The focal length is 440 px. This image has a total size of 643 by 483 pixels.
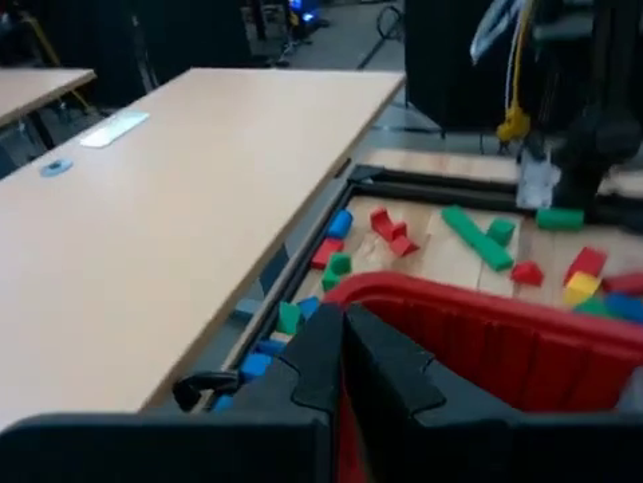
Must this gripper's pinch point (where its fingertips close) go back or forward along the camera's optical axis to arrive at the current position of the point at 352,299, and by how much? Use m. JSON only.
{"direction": "forward", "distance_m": 0.251}

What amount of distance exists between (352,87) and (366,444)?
3.752 ft

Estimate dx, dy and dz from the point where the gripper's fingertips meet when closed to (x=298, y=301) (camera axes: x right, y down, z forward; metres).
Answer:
(-0.039, 0.066, 0.514)

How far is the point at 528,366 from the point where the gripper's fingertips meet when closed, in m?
0.287

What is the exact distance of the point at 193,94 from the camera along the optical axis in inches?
48.74

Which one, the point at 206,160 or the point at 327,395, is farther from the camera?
the point at 206,160

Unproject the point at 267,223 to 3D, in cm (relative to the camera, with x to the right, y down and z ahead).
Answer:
(-9.0, -3.0, 71.3)

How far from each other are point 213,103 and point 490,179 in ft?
2.429

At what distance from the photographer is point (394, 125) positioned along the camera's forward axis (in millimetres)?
2940

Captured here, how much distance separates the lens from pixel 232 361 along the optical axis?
1.784ft

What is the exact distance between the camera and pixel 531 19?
3.585ft

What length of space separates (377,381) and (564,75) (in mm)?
1282

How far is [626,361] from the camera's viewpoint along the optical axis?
29.9cm

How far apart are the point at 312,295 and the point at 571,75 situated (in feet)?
2.896

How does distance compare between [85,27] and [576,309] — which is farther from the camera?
[85,27]

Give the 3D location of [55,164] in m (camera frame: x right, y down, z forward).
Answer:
(-0.625, -0.181, 0.986)

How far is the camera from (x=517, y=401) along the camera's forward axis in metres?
0.364

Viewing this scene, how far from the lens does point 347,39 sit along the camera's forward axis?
4.307m

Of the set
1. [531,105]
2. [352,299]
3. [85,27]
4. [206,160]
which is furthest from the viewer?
[85,27]

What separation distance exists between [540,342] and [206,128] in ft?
2.977

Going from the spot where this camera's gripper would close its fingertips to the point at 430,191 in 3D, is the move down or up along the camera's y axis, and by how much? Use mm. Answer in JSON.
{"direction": "up", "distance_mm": 109}

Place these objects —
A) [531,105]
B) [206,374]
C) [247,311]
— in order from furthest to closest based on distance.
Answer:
[531,105] > [247,311] > [206,374]

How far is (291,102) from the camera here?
109.8cm

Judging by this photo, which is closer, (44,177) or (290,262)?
(290,262)

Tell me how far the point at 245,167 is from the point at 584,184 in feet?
1.925

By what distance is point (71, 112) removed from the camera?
319.8 cm

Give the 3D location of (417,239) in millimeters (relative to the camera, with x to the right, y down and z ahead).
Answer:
(152, -3, 703)
